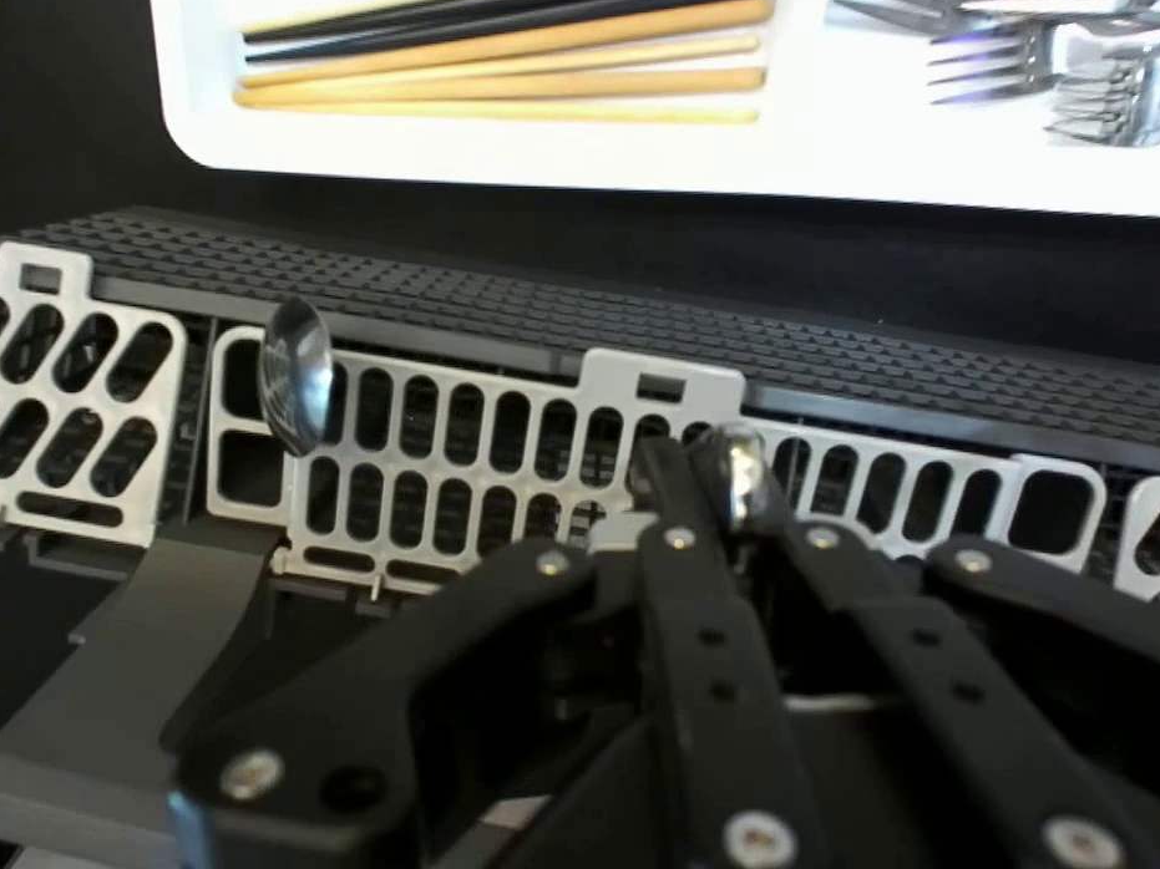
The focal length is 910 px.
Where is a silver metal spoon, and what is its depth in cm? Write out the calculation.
Position in the image: (297, 377)
Edge pixels: (296, 296), (296, 455)
Apparent size = 455 - 296 = 159 px
Actual size ≈ 3.8 cm
Distance = focal length · actual size / apparent size = 910 · 3.8 / 159 = 21.7 cm
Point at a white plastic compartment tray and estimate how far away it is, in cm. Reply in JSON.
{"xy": [511, 147], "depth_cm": 34.0}
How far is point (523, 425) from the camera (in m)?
0.259
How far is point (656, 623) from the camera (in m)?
0.101
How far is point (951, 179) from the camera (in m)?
0.314
